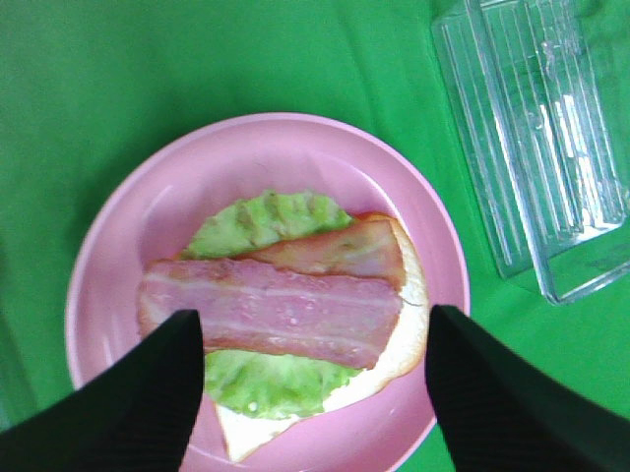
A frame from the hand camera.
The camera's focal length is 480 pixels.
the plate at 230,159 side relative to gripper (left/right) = Left.
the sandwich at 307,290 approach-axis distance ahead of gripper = 11.3 centimetres.
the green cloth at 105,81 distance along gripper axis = 14.7 centimetres.
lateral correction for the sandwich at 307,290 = Left 0.1 centimetres.
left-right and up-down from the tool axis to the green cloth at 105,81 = Left 9.9 centimetres; up 4.8 centimetres.
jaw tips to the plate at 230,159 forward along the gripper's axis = 14.2 centimetres.
